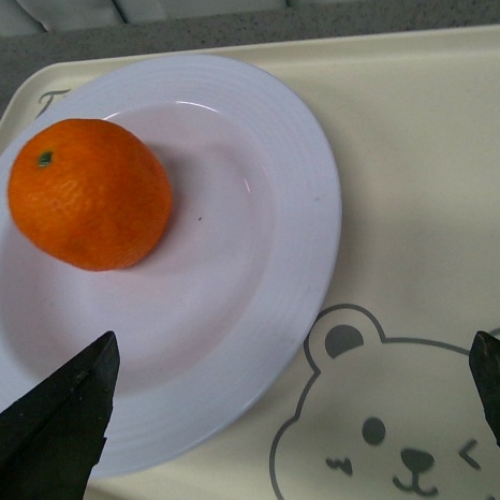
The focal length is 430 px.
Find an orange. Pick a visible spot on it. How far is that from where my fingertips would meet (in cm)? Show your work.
Where the fingertips would meet: at (284, 343), depth ≈ 10.0 cm
Orange: at (89, 189), depth ≈ 18.2 cm
Forward = object depth - fingertip depth = 18.2 - 10.0 = 8.2 cm
Right of the fingertips ≈ -7.7 cm
Down from the fingertips ≈ -4.7 cm
Total distance = √(forward² + right² + down²) = √(8.2² + (-7.7)² + (-4.7)²) = 12.2 cm
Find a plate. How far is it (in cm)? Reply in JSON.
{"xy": [212, 314], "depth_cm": 19.9}
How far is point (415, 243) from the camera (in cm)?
19.2
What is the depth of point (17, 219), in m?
0.192
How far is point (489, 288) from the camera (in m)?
0.174
